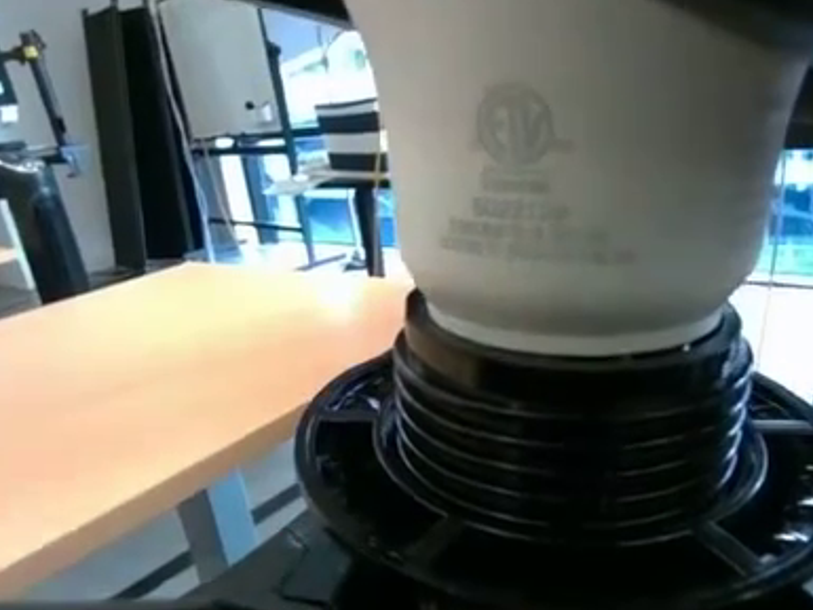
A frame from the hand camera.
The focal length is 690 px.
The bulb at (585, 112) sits 0.07 meters from the gripper's fingertips.
